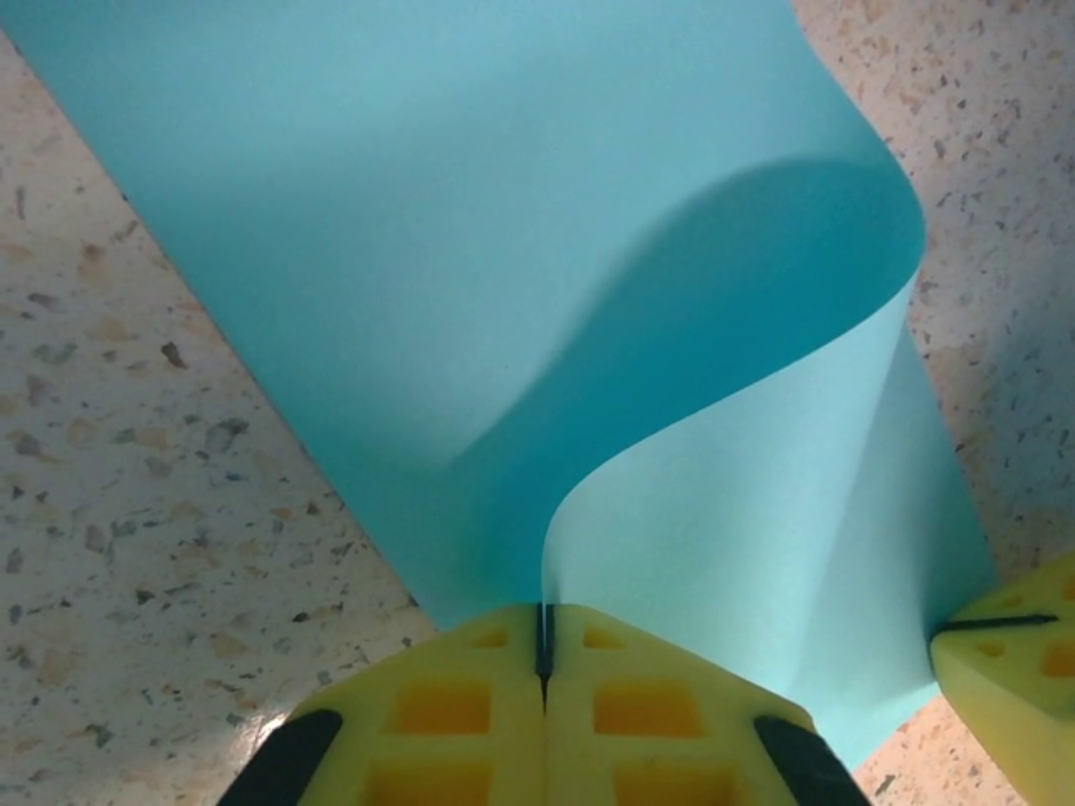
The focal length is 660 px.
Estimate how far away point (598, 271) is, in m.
0.100
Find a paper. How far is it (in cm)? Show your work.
Location: (558, 261)
Endpoints: (318, 461), (837, 88)
Span in the image = √((837 − 318)² + (461 − 88)²) = 639 px
Real span ≈ 10.2 cm
Distance from the camera = focal length × real span ÷ span in the image = 660 × 10.2 ÷ 639 = 10.5 cm
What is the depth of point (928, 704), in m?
0.137
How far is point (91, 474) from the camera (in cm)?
8.3
